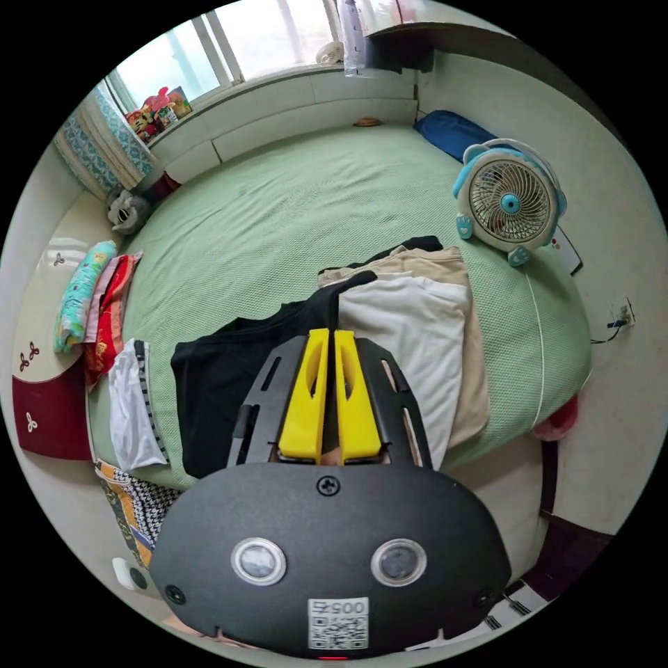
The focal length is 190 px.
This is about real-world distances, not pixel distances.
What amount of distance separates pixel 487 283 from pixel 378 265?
0.36 metres

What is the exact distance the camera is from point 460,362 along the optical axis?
32.1 cm

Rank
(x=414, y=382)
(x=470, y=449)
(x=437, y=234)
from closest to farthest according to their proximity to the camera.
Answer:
(x=414, y=382)
(x=470, y=449)
(x=437, y=234)

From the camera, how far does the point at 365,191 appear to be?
0.62 meters

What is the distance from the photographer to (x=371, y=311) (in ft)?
1.10

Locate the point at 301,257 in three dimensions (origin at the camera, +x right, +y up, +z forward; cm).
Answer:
(-10.8, 24.3, 55.6)

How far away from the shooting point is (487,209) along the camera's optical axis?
15.64 inches

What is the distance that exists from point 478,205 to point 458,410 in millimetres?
571

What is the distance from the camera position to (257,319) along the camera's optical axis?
0.52 m

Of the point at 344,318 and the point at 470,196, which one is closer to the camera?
the point at 344,318

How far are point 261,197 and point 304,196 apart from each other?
0.23 m

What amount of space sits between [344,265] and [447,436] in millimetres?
490

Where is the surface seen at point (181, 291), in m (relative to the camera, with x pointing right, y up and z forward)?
(-0.603, 0.182, 0.603)

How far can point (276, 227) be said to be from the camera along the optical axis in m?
0.62

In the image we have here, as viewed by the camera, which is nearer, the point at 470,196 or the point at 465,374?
the point at 465,374

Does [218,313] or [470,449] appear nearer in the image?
[470,449]

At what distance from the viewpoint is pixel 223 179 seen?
0.86 m

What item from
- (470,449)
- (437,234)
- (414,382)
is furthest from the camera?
(437,234)

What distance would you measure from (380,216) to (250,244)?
0.47 m

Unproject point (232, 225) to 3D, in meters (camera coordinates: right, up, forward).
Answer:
(-0.445, 0.474, 0.675)

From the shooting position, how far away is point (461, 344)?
319 mm

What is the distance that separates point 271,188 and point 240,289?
0.57 m

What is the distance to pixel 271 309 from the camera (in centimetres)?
52.1
